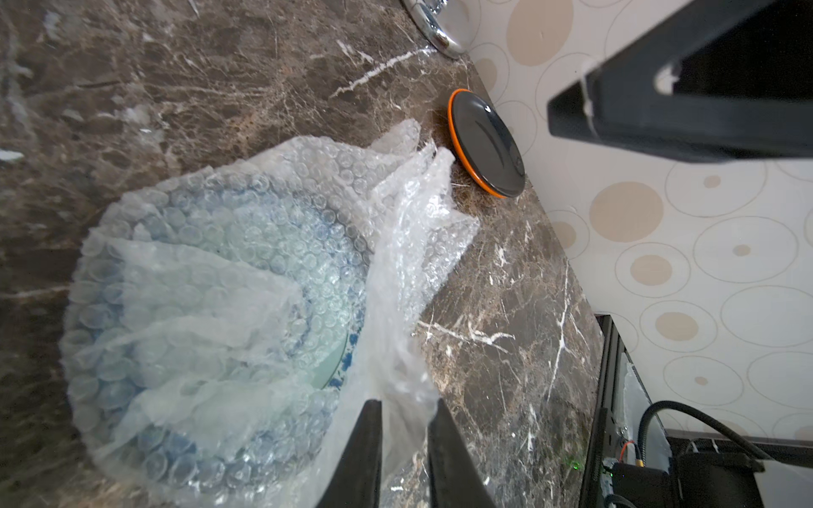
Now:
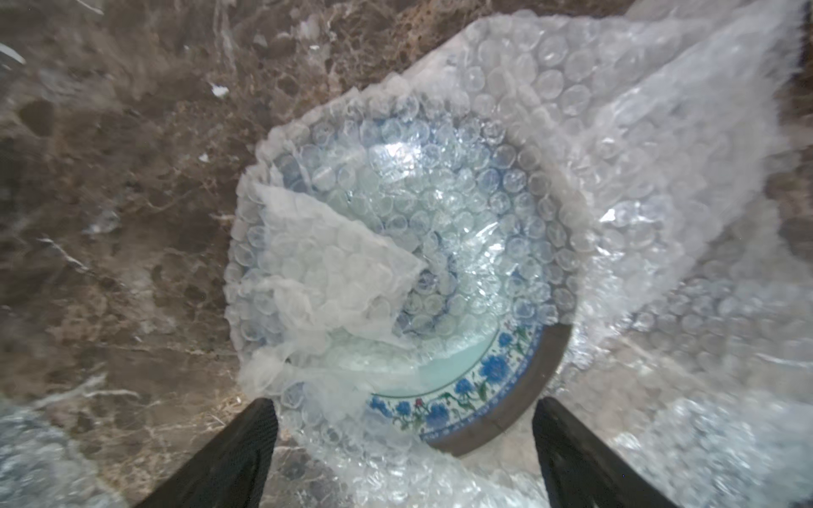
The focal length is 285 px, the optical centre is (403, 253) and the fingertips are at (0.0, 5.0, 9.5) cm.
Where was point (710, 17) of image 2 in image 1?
[404, 155]
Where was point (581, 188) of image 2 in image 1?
[376, 228]
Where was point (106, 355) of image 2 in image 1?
out of view
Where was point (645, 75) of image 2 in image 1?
[386, 176]
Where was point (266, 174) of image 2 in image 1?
[129, 232]
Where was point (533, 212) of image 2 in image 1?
[352, 248]
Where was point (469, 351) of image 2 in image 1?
[332, 355]
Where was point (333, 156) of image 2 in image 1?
[196, 217]
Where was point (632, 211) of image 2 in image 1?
[400, 236]
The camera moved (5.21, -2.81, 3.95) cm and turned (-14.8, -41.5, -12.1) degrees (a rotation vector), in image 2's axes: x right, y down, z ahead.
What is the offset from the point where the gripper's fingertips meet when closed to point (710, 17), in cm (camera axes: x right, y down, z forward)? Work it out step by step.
In image 1: (404, 155)
Lens distortion: small, but non-square pixels can throw off triangulation
Estimated depth ≈ 9.5 cm
Right of the camera ≈ 10.3 cm
Down from the camera ≈ -7.4 cm
From the fingertips = (right, down, depth) - fingertips = (10.3, -7.4, 9.5) - (0.0, 5.0, 9.5) = (10.3, -12.4, 0.0) cm
If I closed now, would that point be between the fingertips? no
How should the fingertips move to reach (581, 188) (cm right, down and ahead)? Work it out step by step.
In image 1: (376, 228)
Lens distortion: small
With the camera's turn undone = (376, 228) rotated by (14.8, 41.5, 12.1) degrees = (636, 151)
Parallax in x = 636 - 581 = 55 px
Pixels from centre = 636 - 403 = 233 px
Depth = (focal length * move right - pixels from centre * move ahead) / parallax = (285 * 5.21 - 233 * 3.95) / 55 = (1484.85 - 920.35) / 55 = 564.5 / 55 = 10.3 cm
Right of the camera = (x - centre x) * depth / focal length = (581 - 403) * 10.3 / 285 = 6.4 cm
Down from the camera = (y - centre y) * depth / focal length = (188 - 253) * 10.3 / 285 = -2.3 cm
From the fingertips = (right, down, depth) - fingertips = (6.4, -2.3, 10.3) - (0.0, 5.0, 9.5) = (6.4, -7.3, 0.8) cm
If I closed now, would that point be between the fingertips? no
